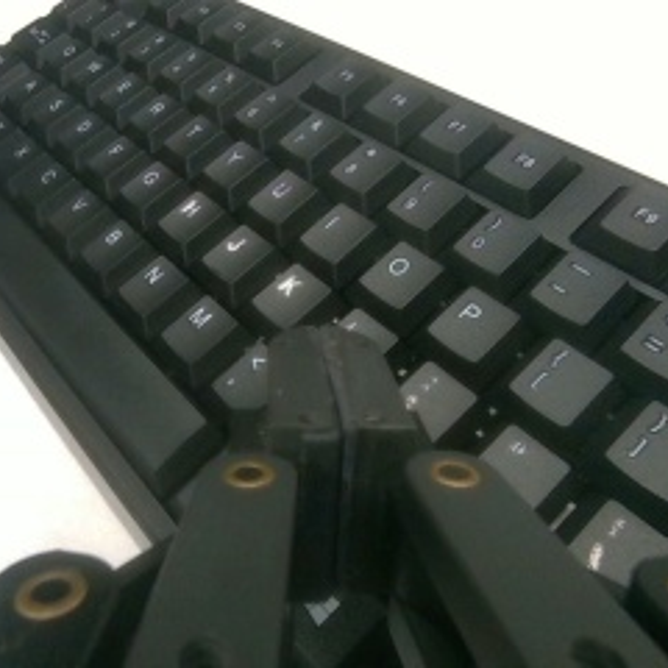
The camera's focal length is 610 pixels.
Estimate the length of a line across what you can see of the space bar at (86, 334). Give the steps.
True span ≈ 1.7 cm
Edges: (53, 364), (107, 316)
Span in the image = √((107 − 53)² + (364 − 316)²) = 72 px
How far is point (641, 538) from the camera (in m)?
0.093
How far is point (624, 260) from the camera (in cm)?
12.1
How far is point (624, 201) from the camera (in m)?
0.125
